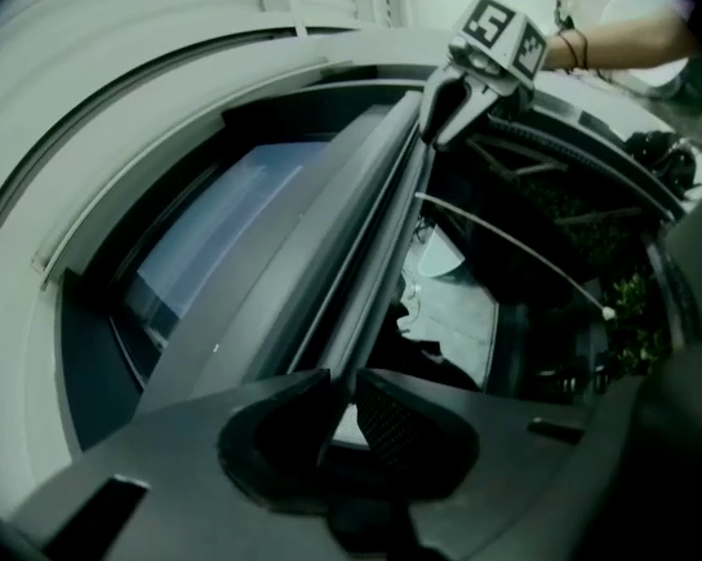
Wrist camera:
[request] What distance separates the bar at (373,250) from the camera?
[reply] 14 cm
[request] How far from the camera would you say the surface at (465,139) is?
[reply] 19 cm
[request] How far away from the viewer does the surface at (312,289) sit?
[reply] 12 cm
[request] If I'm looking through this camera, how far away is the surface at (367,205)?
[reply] 14 cm
